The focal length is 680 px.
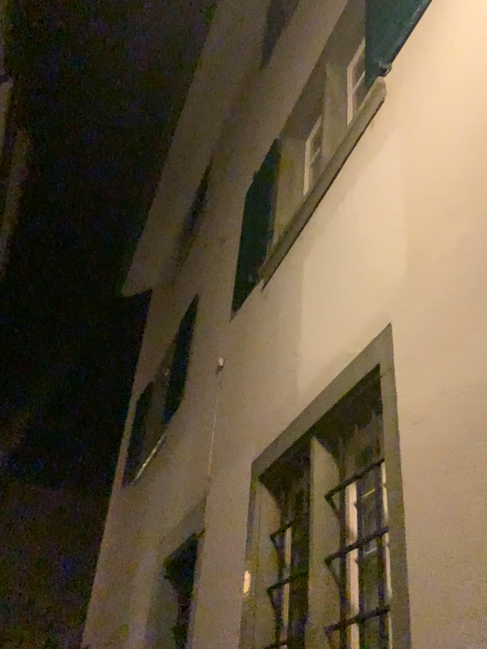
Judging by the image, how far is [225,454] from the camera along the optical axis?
4.93m

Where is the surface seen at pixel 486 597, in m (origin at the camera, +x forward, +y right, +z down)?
(1.86, 0.66, 0.74)

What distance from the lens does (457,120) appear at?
265 cm

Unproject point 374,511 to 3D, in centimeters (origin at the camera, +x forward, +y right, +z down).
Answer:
(278, 53, 75)

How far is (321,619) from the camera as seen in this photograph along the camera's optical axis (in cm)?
305

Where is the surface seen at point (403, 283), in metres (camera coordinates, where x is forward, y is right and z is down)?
(2.82, 0.67, -0.17)

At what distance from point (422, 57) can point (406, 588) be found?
7.64ft

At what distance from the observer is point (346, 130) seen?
4010mm

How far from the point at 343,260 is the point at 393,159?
0.62 meters

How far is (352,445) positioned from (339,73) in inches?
116

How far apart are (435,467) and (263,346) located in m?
2.52

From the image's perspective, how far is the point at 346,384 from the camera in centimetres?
316

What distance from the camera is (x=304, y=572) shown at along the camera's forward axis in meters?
3.39

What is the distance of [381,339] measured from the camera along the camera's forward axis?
2.92 metres

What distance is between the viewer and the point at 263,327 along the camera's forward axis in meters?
4.82

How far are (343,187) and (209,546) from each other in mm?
2535

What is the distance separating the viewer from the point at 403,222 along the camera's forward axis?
2.95 meters
